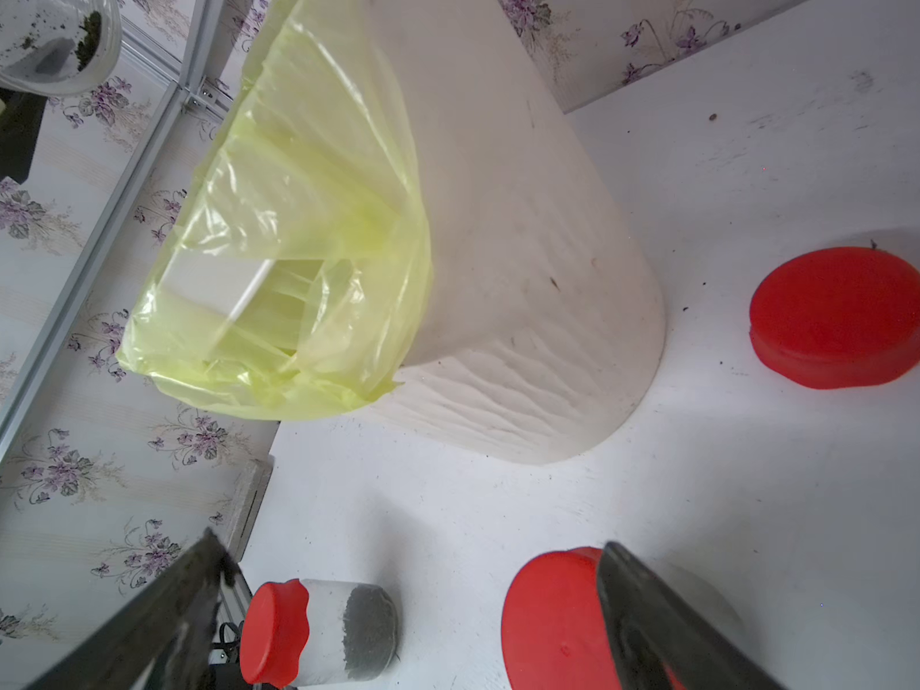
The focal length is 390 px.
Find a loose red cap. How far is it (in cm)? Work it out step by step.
Position in the image: (843, 318)
Edges: (838, 247), (852, 387)
Size in the image = √((852 - 838)² + (387 - 247)²) = 141 px
True size ≈ 7.1 cm
Depth = focal length × true size / size in the image = 390 × 7.1 / 141 = 19.6 cm
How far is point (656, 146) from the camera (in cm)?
36.0
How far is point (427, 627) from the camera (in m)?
0.354
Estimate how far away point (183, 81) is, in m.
0.673
